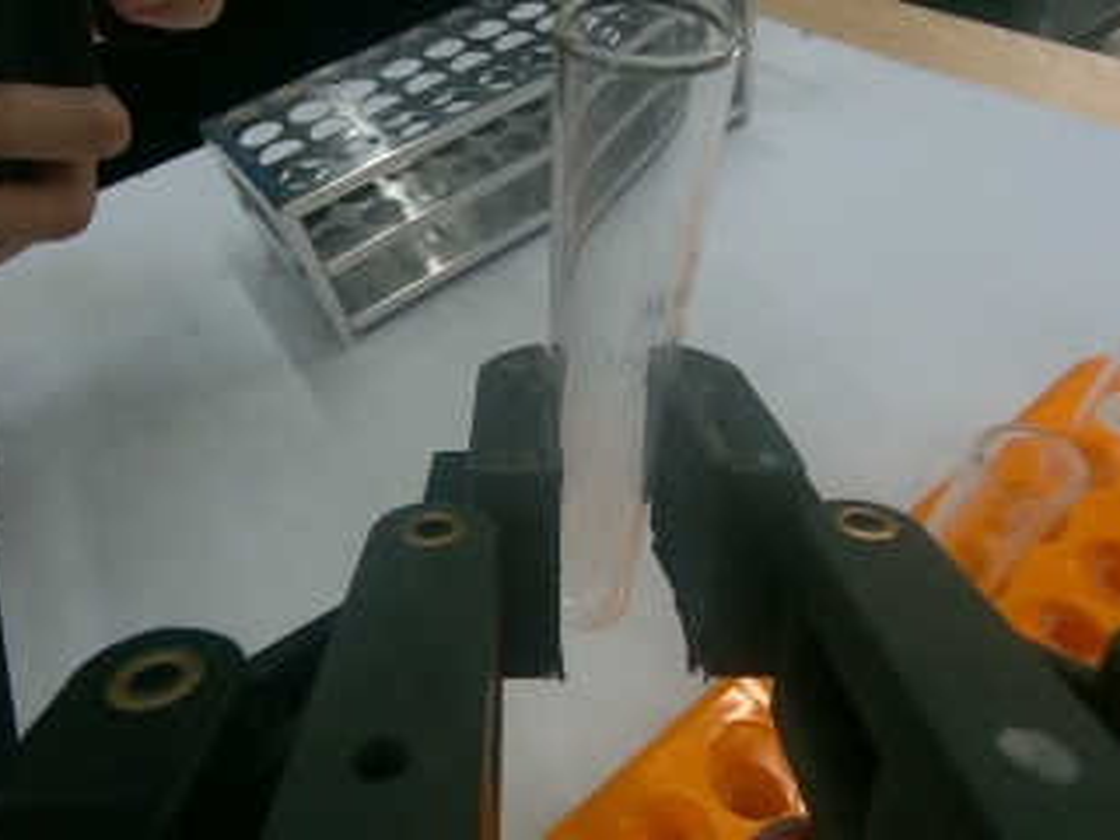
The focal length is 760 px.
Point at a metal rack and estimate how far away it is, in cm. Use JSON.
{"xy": [383, 159], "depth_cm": 29.3}
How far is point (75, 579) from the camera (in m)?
0.276
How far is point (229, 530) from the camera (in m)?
0.279
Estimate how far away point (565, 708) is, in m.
0.215
